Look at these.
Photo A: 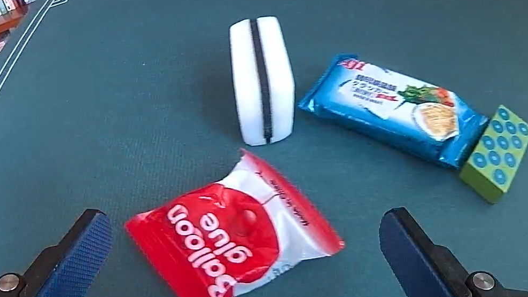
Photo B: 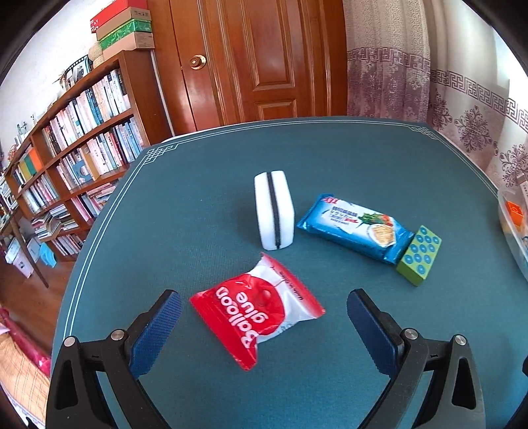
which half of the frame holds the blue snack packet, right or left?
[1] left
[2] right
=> [2] right
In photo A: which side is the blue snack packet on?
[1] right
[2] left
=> [1] right
